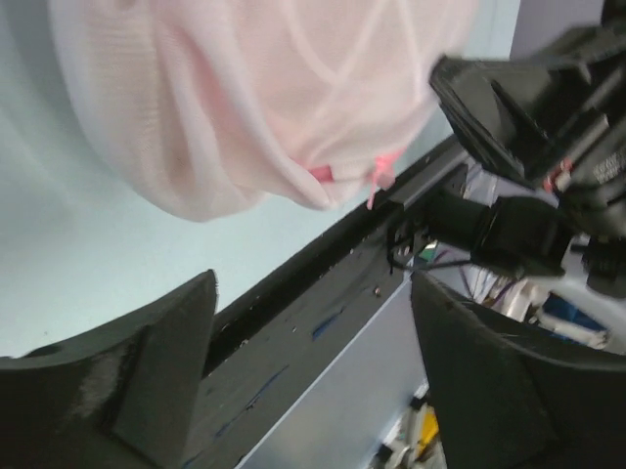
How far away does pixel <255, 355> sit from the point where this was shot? Approx. 29.5 centimetres
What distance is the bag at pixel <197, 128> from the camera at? Approx. 11.8 centimetres
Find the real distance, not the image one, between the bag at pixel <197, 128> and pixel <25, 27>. Approx. 7.4 centimetres
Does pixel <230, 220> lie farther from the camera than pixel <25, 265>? Yes
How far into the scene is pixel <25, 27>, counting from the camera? Approx. 12.9 centimetres
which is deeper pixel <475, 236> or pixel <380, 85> Pixel <475, 236>
